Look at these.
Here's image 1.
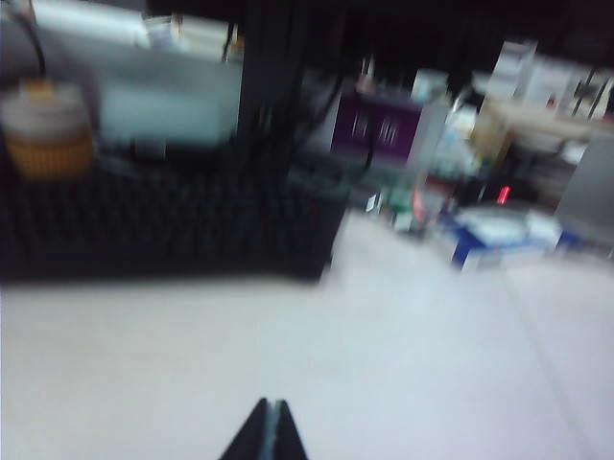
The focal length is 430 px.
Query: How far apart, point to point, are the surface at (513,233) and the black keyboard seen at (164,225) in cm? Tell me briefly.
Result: About 45.9 centimetres, straight-line.
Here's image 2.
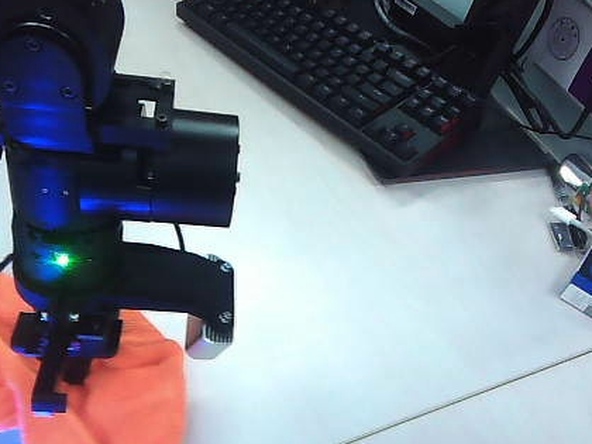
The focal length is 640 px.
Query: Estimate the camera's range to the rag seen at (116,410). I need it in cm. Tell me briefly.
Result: Somewhere near 40.2 centimetres.
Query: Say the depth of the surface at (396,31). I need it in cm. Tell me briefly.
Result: It's roughly 85.1 centimetres from the lens.
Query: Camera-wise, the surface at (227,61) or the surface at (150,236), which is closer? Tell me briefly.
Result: The surface at (150,236), I think.
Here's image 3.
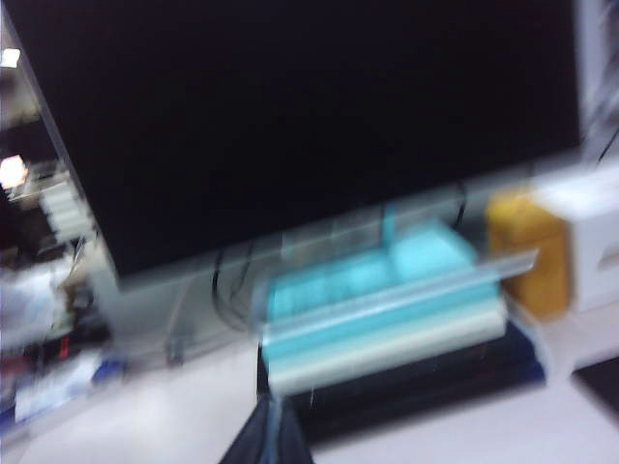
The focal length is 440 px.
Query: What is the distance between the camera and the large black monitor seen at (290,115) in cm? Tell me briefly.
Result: Estimated at 44.3 centimetres.
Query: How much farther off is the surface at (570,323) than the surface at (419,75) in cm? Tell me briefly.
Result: Around 7.9 centimetres deeper.
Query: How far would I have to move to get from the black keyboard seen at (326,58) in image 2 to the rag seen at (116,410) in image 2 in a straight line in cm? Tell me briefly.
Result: My estimate is 46.5 centimetres.
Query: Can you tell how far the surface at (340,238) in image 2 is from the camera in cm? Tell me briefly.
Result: 59.7 centimetres from the camera.
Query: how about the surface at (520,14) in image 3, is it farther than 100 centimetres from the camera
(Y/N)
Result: N
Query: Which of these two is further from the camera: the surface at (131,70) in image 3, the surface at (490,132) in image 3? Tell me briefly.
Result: It's the surface at (490,132) in image 3.
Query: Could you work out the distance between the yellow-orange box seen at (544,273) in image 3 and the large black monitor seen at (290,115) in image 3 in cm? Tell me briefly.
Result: roughly 34.8 centimetres
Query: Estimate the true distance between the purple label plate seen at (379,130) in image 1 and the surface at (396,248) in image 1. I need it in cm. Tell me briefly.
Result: Somewhere around 16.6 centimetres.
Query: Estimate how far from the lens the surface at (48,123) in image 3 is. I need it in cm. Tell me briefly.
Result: I'd say 42.0 centimetres.
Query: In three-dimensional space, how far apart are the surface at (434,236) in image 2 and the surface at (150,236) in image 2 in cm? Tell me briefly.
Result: That's roughly 27.0 centimetres.
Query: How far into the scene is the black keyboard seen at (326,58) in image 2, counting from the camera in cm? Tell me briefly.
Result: 72.4 centimetres, roughly.
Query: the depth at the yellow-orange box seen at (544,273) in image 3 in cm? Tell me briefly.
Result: Roughly 52.3 centimetres from the viewpoint.
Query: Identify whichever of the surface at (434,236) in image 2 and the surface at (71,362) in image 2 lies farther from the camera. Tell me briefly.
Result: The surface at (434,236) in image 2 is further.
